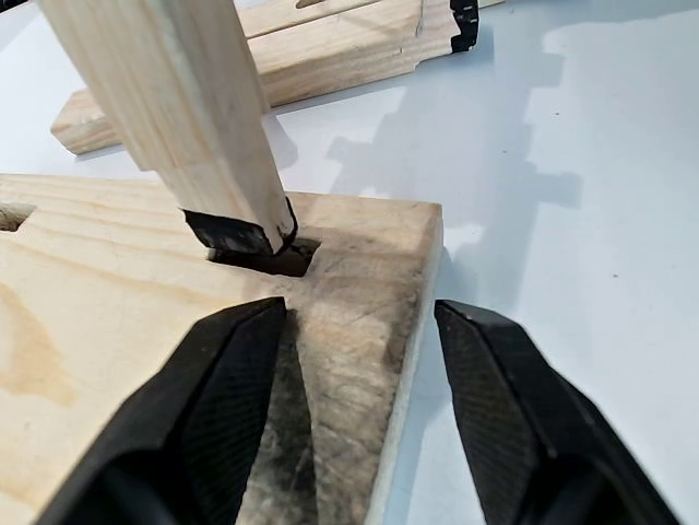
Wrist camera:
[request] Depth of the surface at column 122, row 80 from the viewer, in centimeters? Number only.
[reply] 6.6
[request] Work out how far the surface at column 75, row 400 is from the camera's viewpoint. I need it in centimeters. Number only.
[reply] 9.6
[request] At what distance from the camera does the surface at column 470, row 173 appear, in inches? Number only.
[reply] 6.0
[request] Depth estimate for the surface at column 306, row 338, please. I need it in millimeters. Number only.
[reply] 93
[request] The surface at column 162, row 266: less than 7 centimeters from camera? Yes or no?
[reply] no
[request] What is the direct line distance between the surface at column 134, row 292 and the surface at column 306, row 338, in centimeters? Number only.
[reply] 6.6
